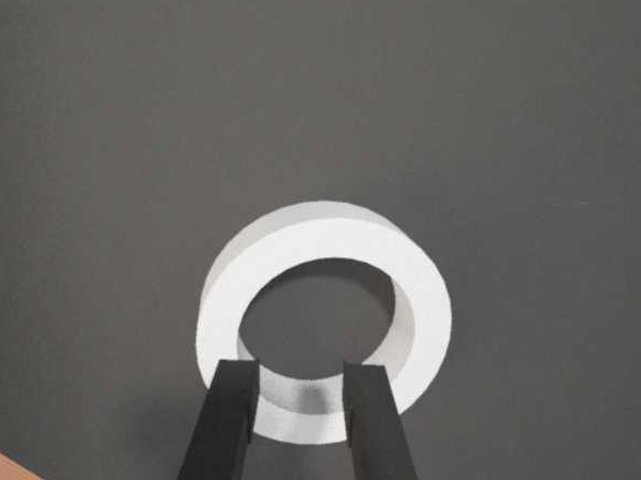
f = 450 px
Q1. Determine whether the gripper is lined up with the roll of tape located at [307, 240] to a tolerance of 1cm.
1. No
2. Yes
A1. 1

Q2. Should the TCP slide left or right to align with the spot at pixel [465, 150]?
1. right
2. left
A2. 1

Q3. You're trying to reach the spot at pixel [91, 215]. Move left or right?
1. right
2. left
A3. 2

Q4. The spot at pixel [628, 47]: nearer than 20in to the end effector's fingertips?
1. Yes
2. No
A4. 1

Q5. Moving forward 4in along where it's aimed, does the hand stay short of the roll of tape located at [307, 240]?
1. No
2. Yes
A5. 1

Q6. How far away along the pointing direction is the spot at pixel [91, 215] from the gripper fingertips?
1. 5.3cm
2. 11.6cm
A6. 1

